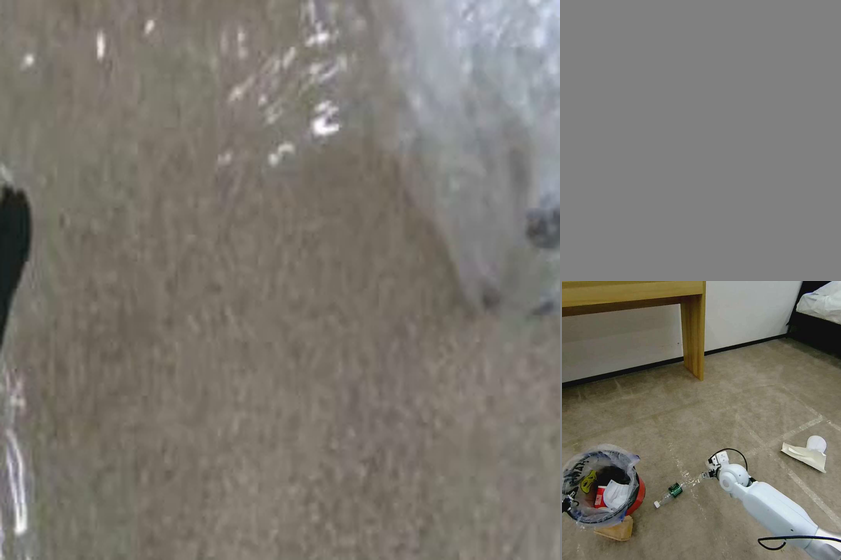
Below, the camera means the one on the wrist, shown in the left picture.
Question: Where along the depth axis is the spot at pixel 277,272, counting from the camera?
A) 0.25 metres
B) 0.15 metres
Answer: A)

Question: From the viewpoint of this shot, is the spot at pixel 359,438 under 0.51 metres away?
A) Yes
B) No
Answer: A)

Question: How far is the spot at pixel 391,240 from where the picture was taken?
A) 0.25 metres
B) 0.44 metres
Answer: A)

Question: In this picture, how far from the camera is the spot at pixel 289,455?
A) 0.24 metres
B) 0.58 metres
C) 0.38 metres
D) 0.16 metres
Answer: A)

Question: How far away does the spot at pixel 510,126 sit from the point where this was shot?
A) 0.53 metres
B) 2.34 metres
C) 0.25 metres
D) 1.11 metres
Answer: C)

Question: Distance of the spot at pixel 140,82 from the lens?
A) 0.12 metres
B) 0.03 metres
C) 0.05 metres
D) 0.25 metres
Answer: D)

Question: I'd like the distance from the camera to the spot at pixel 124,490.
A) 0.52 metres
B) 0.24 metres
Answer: B)

